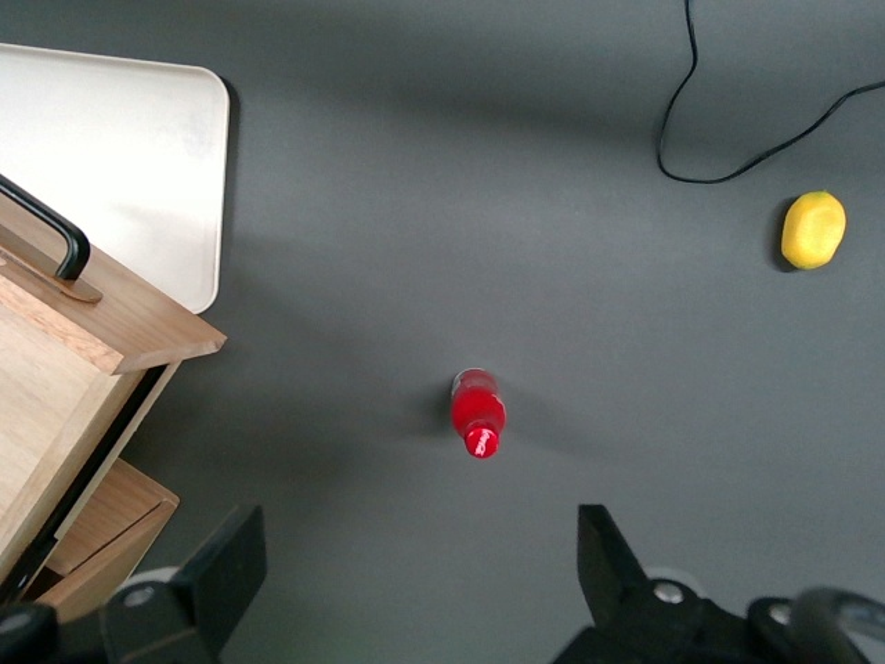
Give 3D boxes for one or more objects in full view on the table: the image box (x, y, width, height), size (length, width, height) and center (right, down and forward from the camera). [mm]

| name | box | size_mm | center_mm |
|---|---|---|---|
| red bottle | [452, 368, 54, 90] | [44, 42, 189] | [33, 67, 524] |
| yellow lemon | [781, 191, 65, 79] | [81, 52, 43] | [395, -110, 571] |

